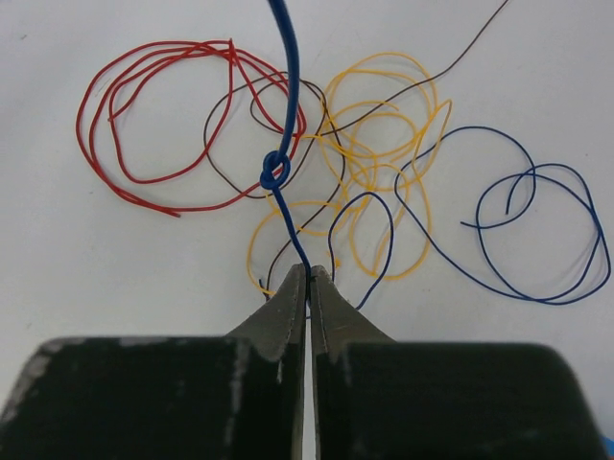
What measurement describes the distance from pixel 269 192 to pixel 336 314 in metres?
0.242

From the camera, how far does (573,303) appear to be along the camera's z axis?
0.892ft

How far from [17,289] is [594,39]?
1.872ft

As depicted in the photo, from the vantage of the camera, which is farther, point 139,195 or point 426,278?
point 139,195

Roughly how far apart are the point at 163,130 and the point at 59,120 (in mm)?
119

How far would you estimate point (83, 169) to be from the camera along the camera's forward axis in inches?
14.05

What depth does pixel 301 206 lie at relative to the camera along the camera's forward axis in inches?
12.60

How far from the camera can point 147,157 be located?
0.354 m

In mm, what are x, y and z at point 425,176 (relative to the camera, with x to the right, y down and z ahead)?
(97, -47, 318)

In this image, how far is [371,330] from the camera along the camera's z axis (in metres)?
0.086

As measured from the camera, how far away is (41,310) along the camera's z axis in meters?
0.312

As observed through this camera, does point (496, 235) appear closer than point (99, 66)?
Yes

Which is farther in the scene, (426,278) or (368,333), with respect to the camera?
(426,278)

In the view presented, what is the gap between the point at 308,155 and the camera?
0.336m

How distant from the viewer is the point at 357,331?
0.277 feet

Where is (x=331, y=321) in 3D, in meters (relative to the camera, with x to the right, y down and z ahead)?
(0.005, 0.021, 0.090)

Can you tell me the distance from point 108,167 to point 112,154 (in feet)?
0.045

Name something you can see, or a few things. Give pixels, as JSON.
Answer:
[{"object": "small knot", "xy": [274, 173]}, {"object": "bright blue cable", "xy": [292, 88]}]
